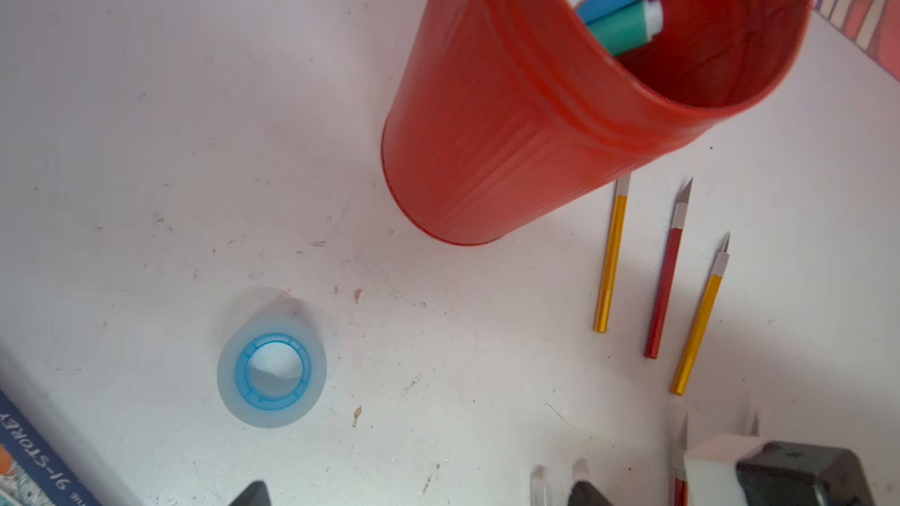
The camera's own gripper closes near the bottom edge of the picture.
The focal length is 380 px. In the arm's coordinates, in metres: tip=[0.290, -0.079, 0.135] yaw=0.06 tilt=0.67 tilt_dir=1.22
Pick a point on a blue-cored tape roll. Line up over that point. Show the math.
Blue-cored tape roll: at (267, 407)
Where the gripper would land: (351, 419)
Error right in the picture ≈ -0.043 m
Error up in the picture ≈ 0.010 m
Picture right, in the arm's axes = (cos(yaw), sin(yaw)) = (cos(0.06), sin(0.06)) = (0.998, 0.060)
Picture up, in the arm's axes = (-sin(yaw), cos(yaw)) = (-0.060, 0.998)
Move = error right × picture right + error up × picture up = -0.043 × (0.998, 0.060) + 0.010 × (-0.060, 0.998) = (-0.044, 0.007) m
New position = tip + move = (0.290, -0.079) + (-0.044, 0.007) = (0.246, -0.072) m
Distance to move = √((-0.044)² + 0.007²) = 0.045 m
Already lined up (within 0.02 m)? 0.045 ≥ 0.02, so no
